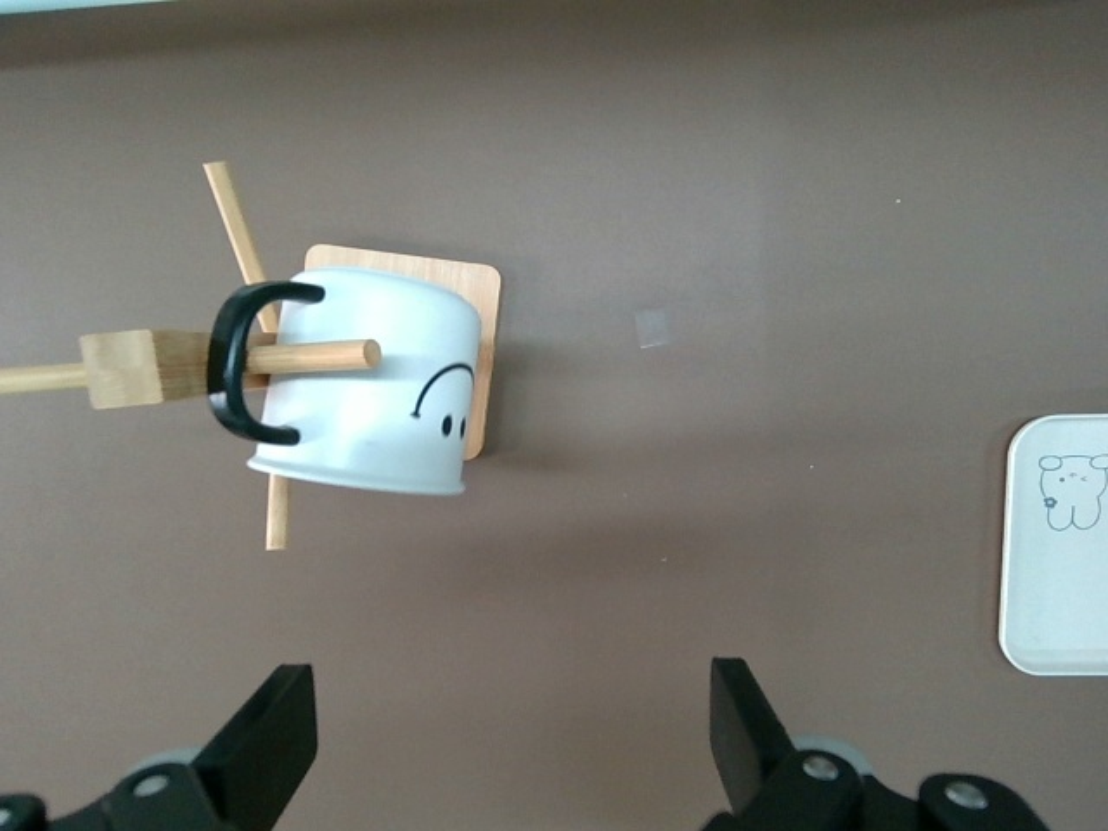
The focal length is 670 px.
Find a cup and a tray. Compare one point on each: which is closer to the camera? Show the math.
Cup: at (373, 402), depth ≈ 24.8 cm
Tray: at (1060, 546), depth ≈ 54.8 cm
Depths: 24.8 < 54.8
Closer to the camera: cup
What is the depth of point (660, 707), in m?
0.58
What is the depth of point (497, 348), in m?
0.55
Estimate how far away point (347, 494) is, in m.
0.57
